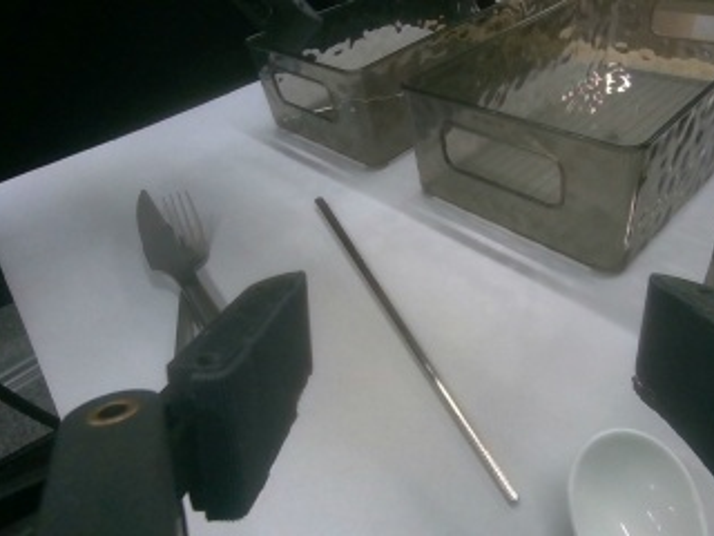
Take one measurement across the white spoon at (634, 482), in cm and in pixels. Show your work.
True span ≈ 4.2 cm
Endpoints: (567, 482), (695, 482)
Apparent span = 695 - 567 = 128 px
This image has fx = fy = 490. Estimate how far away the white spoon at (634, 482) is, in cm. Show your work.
Depth = focal length × true span / apparent span = 490 × 4.2 / 128 = 16.1 cm
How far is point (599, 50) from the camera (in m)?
0.432
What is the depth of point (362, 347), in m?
0.244
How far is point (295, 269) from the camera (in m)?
0.296
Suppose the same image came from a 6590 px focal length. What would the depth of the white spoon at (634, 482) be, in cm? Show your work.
Depth = focal length × true span / apparent span = 6590 × 4.2 / 128 = 216.2 cm
